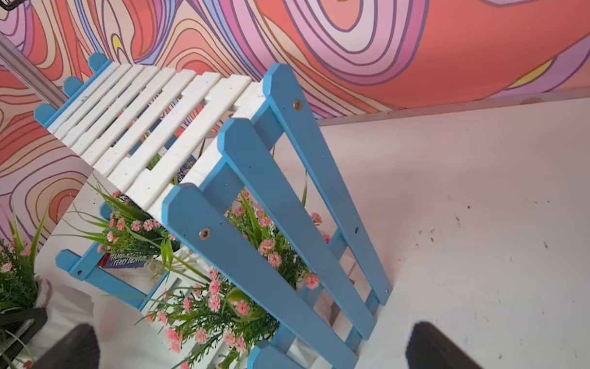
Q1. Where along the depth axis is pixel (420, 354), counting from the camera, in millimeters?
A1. ~99 mm.

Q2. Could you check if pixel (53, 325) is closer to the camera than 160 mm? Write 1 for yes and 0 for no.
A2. 0

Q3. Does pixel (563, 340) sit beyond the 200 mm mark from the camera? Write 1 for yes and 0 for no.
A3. 1

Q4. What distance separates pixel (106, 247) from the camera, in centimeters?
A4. ~36.0 cm.

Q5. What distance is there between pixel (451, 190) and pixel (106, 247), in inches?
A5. ~16.3 in.

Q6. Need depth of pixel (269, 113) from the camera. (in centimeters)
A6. ~17.8 cm.

